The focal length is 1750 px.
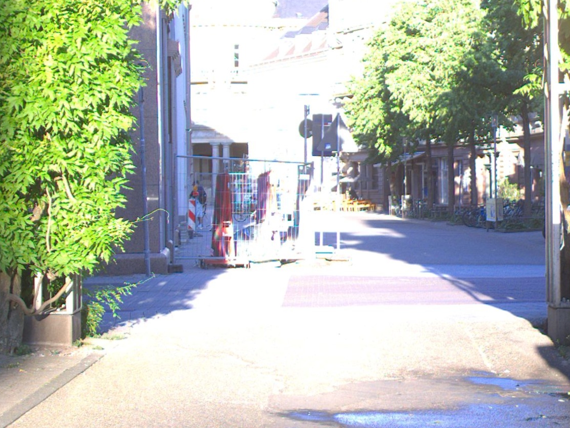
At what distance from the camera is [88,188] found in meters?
15.5

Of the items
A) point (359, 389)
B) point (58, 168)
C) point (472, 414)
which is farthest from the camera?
point (58, 168)

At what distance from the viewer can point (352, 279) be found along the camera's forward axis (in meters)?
28.2

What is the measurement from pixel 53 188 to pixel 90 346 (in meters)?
1.46

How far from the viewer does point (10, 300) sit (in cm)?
1515

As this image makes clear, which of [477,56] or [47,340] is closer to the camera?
[47,340]

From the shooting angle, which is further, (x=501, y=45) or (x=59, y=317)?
(x=501, y=45)

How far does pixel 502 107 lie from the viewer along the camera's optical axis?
77862mm

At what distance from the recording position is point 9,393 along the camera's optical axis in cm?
1257

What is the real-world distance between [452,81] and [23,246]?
2540 inches

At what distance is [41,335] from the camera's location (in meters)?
15.7

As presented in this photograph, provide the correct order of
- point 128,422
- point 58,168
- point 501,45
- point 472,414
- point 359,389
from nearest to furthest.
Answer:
point 128,422 → point 472,414 → point 359,389 → point 58,168 → point 501,45

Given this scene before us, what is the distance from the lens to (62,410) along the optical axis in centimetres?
1170

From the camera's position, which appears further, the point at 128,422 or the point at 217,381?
the point at 217,381

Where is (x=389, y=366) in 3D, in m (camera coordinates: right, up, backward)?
(0.88, -1.27, -14.72)

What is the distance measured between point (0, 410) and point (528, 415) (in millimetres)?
3523

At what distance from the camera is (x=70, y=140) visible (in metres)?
15.4

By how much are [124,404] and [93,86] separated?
4.18 metres

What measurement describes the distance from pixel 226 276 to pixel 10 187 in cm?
1410

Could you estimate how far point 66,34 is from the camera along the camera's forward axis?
50.6 feet

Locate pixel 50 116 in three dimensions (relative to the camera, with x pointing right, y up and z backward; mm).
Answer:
(-2007, 830, -15052)

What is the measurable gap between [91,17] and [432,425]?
573 cm

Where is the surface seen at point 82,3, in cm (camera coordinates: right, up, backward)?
(-176, 181, -1525)
